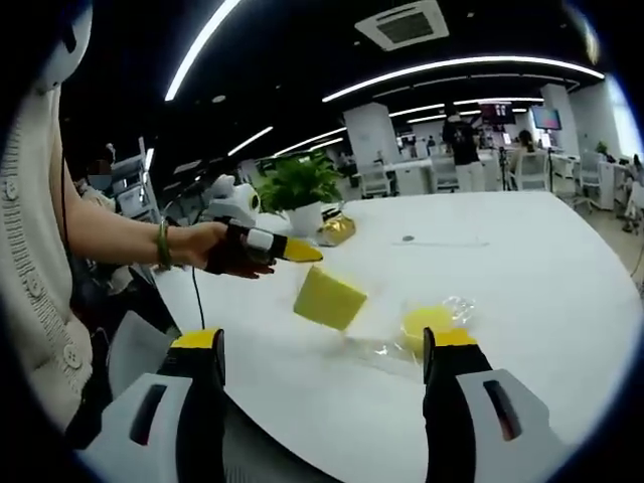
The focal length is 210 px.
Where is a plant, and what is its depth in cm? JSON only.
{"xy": [303, 180], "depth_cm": 82.3}
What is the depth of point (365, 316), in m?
0.361
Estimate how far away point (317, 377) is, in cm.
25.9
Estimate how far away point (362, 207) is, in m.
1.153
